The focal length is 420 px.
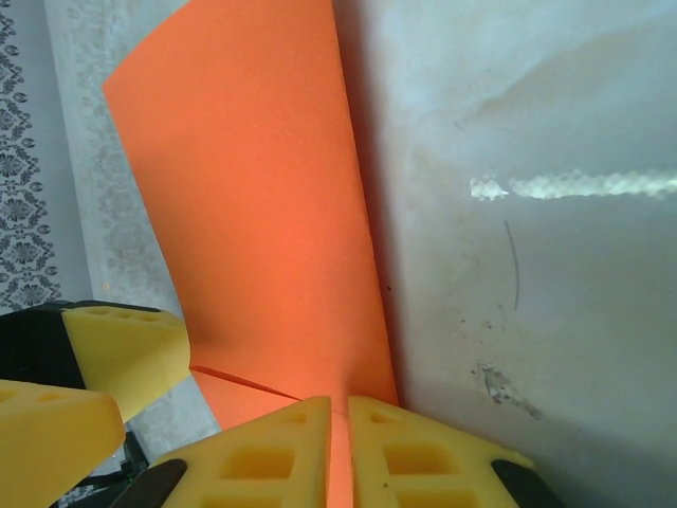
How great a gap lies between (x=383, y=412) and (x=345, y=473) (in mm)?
36

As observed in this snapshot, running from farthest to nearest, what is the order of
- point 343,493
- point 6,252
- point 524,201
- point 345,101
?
point 6,252 → point 343,493 → point 345,101 → point 524,201

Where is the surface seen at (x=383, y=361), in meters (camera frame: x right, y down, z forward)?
(0.009, 0.022, 0.088)

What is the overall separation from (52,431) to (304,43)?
10.5cm

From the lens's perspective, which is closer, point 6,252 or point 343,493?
point 343,493

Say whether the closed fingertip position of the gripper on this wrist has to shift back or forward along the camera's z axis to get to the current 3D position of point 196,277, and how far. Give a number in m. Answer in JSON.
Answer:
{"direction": "forward", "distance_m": 0.059}

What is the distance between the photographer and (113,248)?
362 mm

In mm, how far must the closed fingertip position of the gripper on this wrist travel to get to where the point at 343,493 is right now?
30

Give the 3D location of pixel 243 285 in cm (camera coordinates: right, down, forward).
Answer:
(-2.9, 0.8, 12.7)

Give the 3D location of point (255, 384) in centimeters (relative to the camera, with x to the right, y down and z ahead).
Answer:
(-2.8, 4.2, 13.9)

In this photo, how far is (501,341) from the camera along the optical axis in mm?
68

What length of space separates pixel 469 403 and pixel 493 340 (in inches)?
0.56

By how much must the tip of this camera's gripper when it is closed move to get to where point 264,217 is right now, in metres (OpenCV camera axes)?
(-0.020, -0.046, 0.015)

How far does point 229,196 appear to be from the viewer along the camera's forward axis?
119mm

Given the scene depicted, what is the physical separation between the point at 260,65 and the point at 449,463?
0.293 ft

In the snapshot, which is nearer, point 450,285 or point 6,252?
point 450,285

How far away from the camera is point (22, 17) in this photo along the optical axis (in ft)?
1.779

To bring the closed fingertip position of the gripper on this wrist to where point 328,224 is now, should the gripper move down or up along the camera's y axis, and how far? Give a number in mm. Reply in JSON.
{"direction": "up", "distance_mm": 43}

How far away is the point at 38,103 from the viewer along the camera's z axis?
556 mm

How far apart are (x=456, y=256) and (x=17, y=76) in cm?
69.4

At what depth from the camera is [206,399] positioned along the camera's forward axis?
0.177 m

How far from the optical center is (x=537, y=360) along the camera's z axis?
0.064m

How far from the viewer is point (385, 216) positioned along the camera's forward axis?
0.086 meters

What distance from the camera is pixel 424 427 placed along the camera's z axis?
74mm

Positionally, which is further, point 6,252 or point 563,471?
point 6,252

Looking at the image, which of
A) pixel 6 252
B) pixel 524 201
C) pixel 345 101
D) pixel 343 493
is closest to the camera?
pixel 524 201
